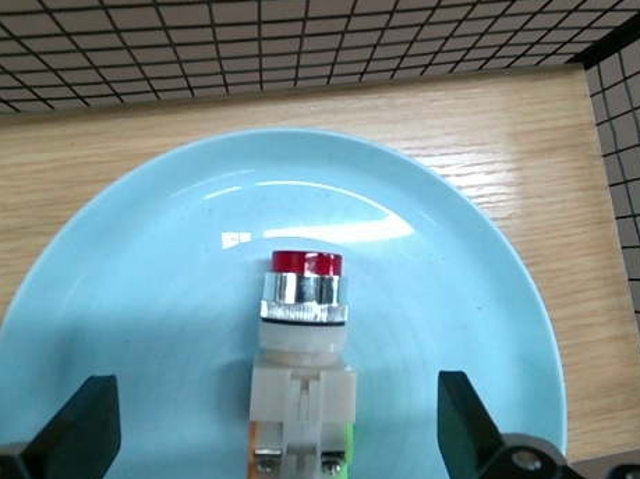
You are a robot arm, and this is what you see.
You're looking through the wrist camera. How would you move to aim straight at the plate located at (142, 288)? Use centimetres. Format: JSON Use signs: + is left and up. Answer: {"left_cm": 4.9, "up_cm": 2.3}
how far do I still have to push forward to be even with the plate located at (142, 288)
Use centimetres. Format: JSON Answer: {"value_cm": 2.5}
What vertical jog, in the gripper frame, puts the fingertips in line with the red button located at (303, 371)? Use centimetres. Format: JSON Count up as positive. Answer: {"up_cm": 0.5}
